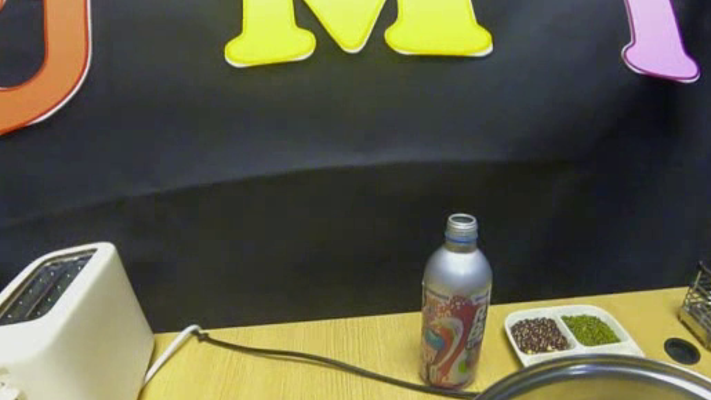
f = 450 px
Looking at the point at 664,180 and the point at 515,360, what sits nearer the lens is the point at 515,360.
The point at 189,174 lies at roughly 20.8 inches from the camera.
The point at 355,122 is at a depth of 21.7 inches.
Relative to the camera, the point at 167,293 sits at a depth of 22.1 inches.
